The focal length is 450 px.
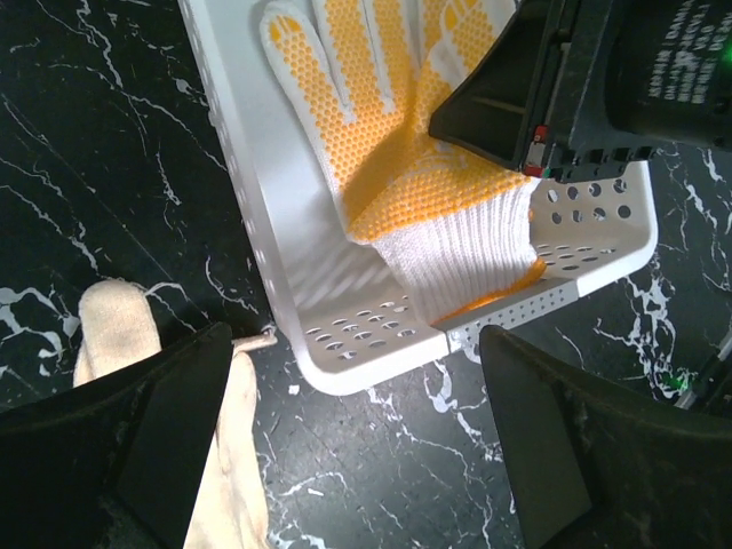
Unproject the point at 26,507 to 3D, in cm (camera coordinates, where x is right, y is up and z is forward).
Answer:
(-4.5, -3.1, 6.1)

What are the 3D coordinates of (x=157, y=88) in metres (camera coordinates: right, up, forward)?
(-0.100, 0.095, 0.223)

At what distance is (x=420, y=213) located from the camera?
22.3 cm

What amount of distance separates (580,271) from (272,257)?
157mm

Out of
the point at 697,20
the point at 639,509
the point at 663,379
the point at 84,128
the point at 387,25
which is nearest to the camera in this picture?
the point at 639,509

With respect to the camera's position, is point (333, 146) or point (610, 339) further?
point (610, 339)

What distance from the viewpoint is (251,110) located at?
0.780 feet

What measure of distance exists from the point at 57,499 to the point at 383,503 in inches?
9.93

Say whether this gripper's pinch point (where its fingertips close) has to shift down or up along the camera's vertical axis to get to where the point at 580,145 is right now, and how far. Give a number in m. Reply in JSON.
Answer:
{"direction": "up", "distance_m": 0.067}

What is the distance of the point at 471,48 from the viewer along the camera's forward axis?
22.6 cm

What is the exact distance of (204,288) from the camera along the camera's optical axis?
0.776ft

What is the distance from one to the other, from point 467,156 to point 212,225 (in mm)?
137

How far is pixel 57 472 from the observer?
6.4cm

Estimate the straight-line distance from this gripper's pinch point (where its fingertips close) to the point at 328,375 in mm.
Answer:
38

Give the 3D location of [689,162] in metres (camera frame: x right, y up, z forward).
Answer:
(0.281, 0.098, 0.375)

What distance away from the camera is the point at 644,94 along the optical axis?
14.7cm

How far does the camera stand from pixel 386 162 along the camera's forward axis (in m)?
0.256

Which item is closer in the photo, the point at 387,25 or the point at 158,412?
the point at 158,412

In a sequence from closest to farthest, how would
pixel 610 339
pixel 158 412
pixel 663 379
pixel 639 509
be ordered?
pixel 639 509 → pixel 158 412 → pixel 610 339 → pixel 663 379

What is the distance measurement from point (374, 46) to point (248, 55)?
0.070 metres

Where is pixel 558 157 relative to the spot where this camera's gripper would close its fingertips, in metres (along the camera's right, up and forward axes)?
(0.076, 0.064, 0.018)

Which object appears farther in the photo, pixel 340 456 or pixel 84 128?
pixel 340 456

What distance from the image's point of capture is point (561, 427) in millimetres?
90

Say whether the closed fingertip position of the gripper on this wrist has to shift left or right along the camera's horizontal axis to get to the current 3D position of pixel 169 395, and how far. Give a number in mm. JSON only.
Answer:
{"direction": "left", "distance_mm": 42}

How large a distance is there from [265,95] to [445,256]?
5.07 inches

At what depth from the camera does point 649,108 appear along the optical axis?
14.8 centimetres

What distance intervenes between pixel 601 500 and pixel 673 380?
38.8 centimetres
